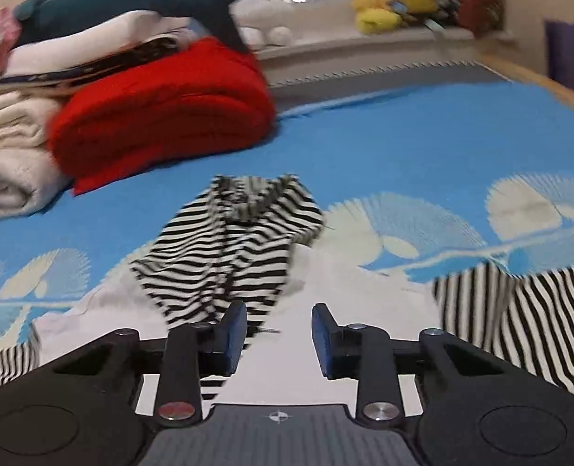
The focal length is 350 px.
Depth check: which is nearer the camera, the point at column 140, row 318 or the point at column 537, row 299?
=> The point at column 537, row 299.
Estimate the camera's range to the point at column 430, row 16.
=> 1042mm.
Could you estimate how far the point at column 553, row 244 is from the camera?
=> 362mm.
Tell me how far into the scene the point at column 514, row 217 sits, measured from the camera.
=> 421mm.
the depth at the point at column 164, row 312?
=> 416mm.
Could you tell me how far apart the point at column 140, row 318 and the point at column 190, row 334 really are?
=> 372mm.
